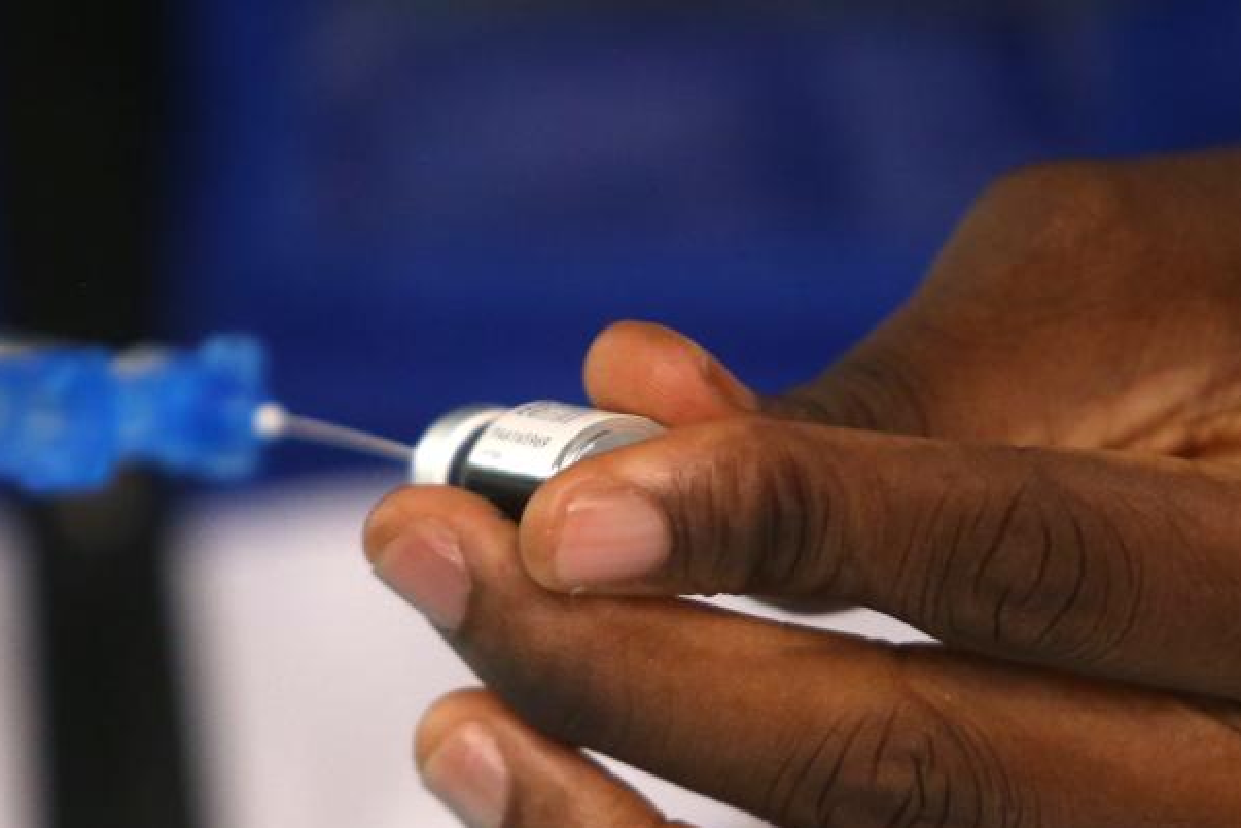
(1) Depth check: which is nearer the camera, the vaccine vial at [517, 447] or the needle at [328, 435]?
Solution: The vaccine vial.
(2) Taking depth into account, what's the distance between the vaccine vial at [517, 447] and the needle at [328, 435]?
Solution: 5.7 centimetres.
